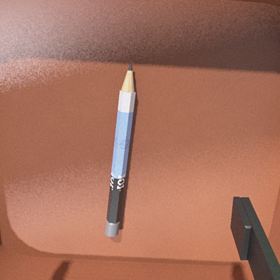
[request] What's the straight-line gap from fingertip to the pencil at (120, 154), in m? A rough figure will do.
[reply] About 0.06 m
